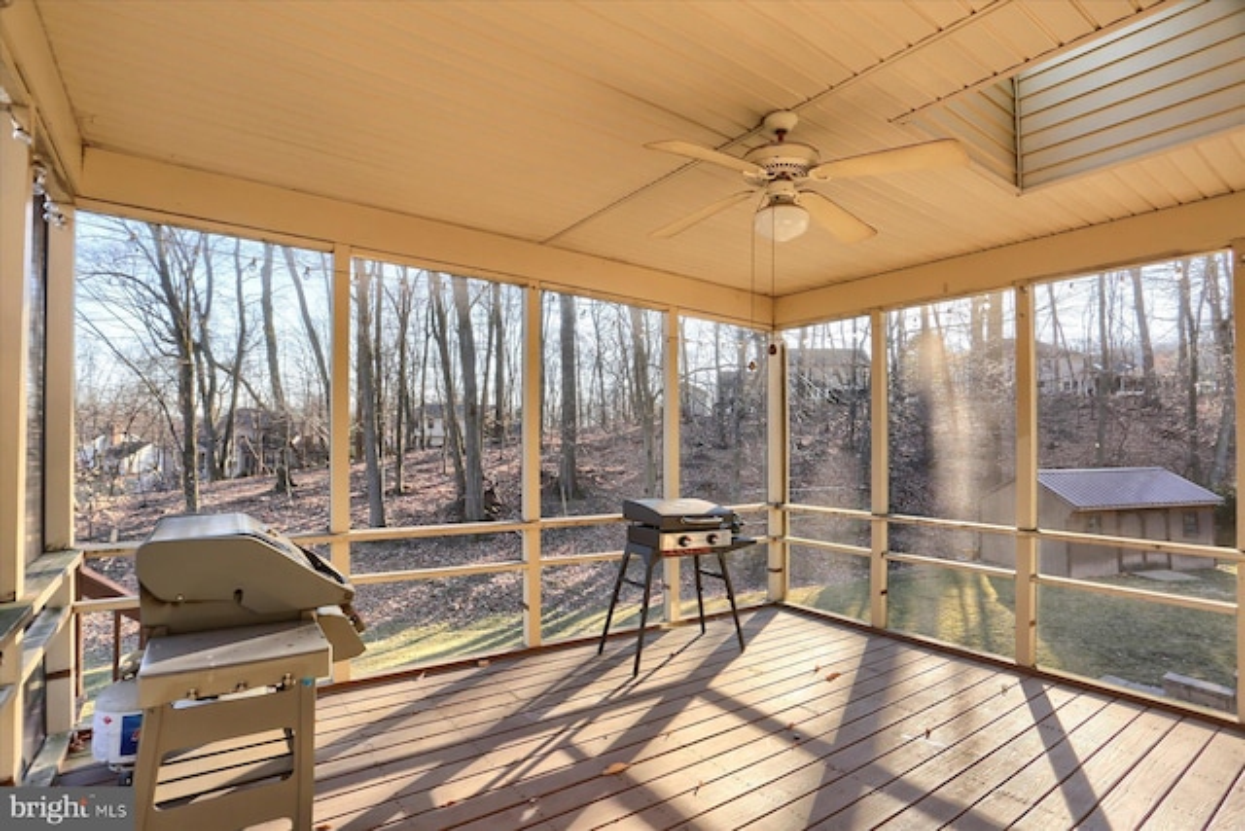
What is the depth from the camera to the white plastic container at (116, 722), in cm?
237.5
